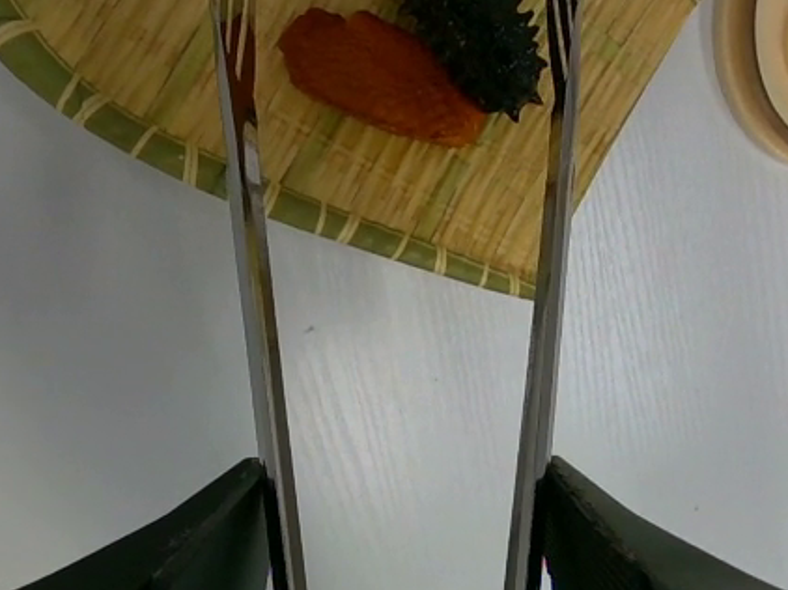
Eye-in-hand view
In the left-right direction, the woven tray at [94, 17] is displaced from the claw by nine centimetres to the left.
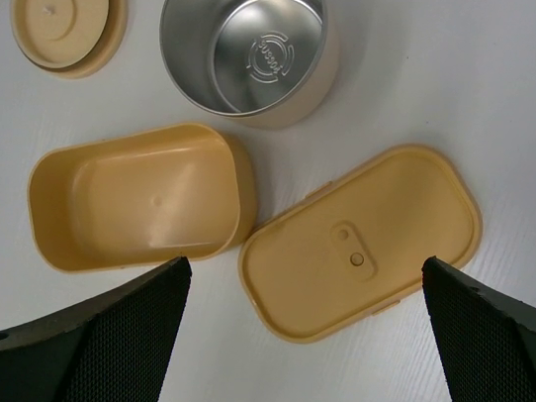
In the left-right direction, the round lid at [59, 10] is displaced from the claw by twenty-two centimetres to the left.
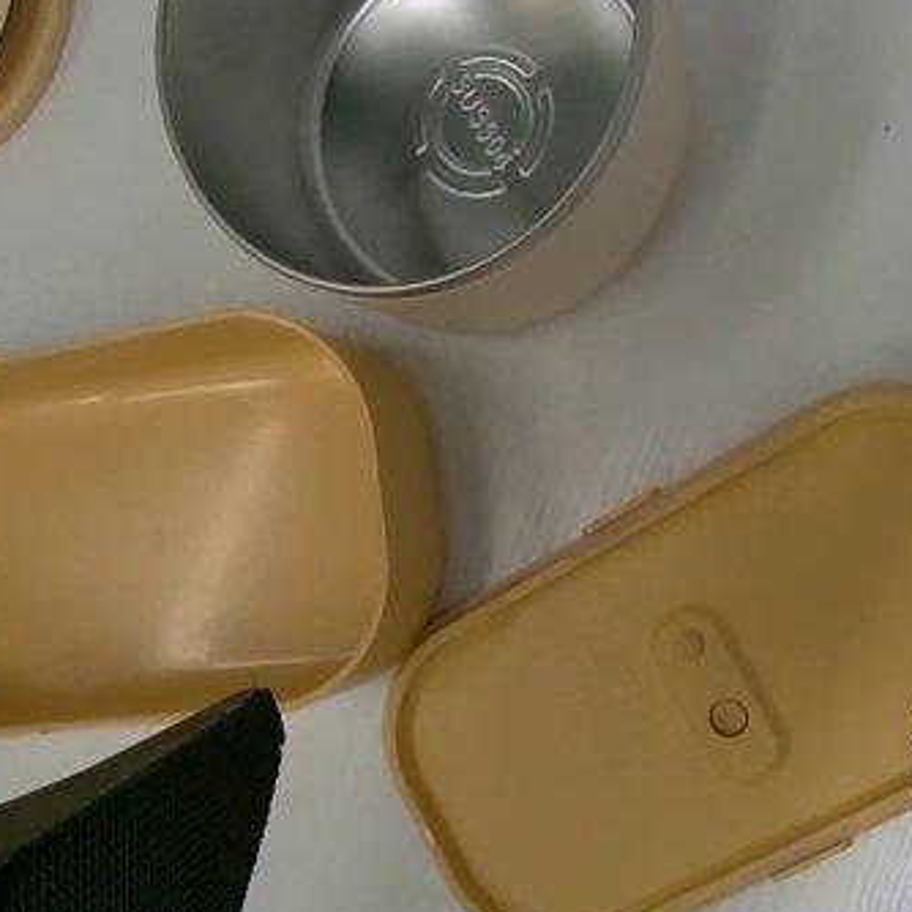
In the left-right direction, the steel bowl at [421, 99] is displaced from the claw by five centimetres to the left.
